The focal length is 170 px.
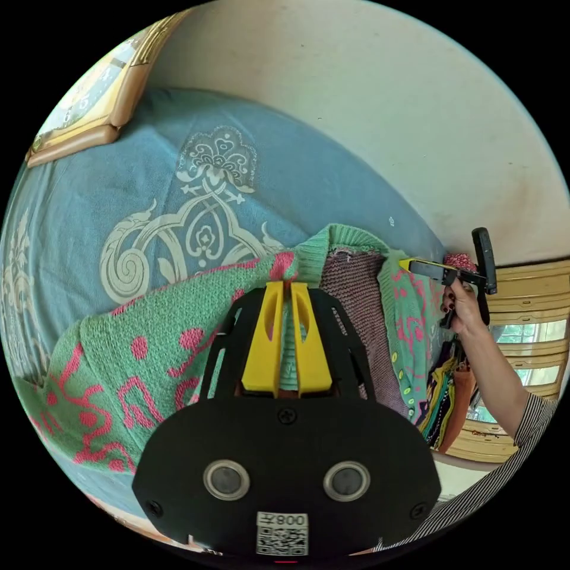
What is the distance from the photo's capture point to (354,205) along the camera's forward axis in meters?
0.26

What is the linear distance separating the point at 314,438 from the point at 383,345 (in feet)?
0.99

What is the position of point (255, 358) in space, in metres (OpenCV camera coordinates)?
(-0.014, 0.032, 0.071)

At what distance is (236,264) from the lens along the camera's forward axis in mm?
159

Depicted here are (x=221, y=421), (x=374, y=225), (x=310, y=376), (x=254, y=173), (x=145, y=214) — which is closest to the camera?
(x=221, y=421)

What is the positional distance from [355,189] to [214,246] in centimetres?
27.7

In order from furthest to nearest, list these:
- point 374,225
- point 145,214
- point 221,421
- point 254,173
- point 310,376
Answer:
point 374,225, point 254,173, point 145,214, point 310,376, point 221,421

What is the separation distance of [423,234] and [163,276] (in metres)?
0.69

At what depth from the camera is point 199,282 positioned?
14.3 cm

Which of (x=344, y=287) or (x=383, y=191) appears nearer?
(x=344, y=287)

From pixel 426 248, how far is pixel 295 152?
1.749 ft

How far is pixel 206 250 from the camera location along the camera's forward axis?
15.8 cm

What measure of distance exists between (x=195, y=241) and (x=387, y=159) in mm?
444

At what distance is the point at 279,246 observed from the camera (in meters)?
0.19

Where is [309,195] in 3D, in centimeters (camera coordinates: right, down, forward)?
(3.3, -13.5, 21.9)

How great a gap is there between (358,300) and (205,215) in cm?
23.3

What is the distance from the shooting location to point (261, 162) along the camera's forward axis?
18.8 centimetres

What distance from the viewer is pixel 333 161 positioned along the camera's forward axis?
0.824 feet

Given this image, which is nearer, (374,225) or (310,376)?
(310,376)

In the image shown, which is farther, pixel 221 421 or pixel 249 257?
pixel 249 257

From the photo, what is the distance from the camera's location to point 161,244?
136mm

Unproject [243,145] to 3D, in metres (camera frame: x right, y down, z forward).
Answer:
(-0.059, -0.199, 0.176)

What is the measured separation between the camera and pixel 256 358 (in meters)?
0.07
